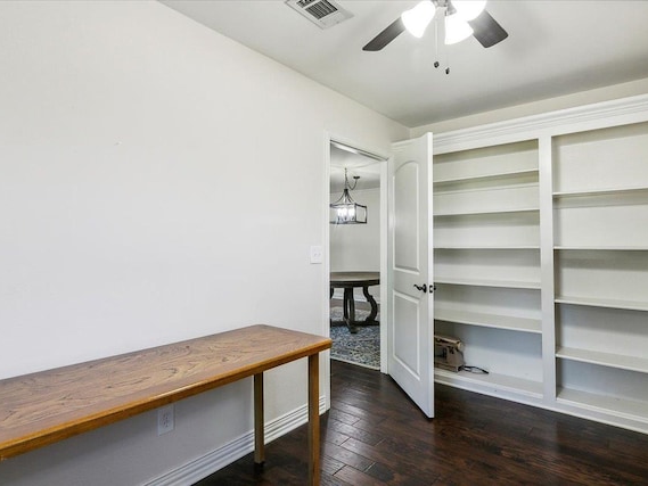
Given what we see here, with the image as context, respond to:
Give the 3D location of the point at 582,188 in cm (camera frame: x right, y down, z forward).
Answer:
(195, -41, 268)

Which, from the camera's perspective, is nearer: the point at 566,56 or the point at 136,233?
the point at 136,233

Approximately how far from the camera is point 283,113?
2.33 metres

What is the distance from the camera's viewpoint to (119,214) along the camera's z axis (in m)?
1.60

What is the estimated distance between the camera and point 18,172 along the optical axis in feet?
4.41

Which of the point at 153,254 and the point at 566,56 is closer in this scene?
the point at 153,254

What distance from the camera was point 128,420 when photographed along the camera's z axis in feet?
5.31

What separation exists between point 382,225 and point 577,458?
212 cm

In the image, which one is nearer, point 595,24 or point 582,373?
point 595,24

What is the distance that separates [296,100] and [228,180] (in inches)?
31.5

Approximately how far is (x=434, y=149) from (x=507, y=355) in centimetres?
188

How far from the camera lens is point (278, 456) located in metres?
2.06

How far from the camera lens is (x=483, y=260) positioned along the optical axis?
3.19 meters

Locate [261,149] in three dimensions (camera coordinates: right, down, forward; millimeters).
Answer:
(-379, -566, 2203)

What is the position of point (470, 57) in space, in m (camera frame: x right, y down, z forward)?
(0.91, -1.15, 2.21)

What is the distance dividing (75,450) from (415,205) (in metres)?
2.40

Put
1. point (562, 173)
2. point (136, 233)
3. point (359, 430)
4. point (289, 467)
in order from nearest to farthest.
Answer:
point (136, 233), point (289, 467), point (359, 430), point (562, 173)

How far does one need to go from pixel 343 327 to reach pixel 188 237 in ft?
11.9

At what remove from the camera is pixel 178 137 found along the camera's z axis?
180cm

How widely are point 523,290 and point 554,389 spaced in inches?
30.3

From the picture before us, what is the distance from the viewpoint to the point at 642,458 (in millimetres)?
2000

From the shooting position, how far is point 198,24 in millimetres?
1886

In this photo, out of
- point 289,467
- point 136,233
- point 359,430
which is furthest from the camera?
point 359,430
